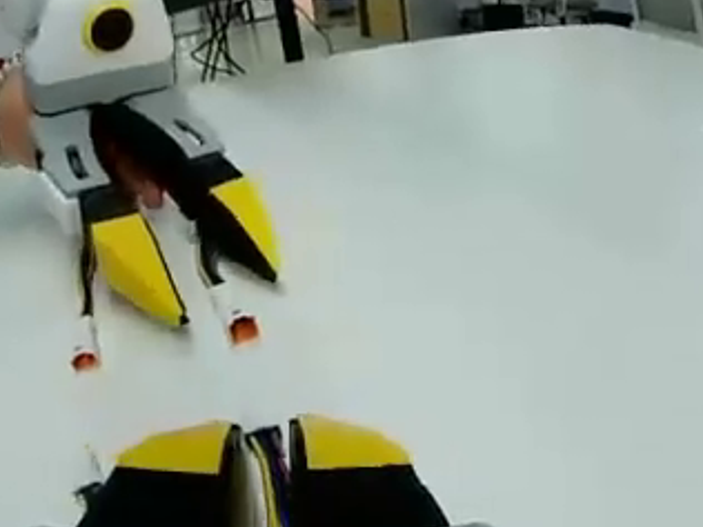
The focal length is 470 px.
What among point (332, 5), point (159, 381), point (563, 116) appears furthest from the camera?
point (332, 5)

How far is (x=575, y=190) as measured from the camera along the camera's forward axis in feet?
0.797

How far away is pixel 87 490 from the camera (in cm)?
11.1

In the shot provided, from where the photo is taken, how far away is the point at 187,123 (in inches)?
8.71

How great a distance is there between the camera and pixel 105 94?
206 millimetres

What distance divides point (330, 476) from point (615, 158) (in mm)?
280

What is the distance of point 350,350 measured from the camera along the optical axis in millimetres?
161

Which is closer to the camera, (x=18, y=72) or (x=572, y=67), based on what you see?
(x=18, y=72)

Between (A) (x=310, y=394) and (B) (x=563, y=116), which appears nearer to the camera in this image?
(A) (x=310, y=394)

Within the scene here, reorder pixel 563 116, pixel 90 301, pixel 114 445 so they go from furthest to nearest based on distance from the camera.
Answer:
pixel 563 116, pixel 90 301, pixel 114 445

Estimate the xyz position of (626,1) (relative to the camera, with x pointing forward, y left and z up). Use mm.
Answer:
(3240, -2633, 2198)

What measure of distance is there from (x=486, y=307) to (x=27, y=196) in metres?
0.340

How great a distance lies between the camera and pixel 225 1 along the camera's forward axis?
1.863 ft

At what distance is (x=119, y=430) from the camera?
132 millimetres

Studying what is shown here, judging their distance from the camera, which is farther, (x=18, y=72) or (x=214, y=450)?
(x=18, y=72)

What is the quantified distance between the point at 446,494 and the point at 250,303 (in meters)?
0.109

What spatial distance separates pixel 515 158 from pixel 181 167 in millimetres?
200

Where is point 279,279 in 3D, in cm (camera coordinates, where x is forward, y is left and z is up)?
(19.9, 3.0, -0.7)

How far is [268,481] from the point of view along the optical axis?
0.117 m

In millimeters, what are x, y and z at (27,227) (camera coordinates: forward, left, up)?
(259, 213, 20)

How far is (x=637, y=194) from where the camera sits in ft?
0.765

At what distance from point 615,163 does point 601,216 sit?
7.7 cm

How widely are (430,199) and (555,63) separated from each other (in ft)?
1.343
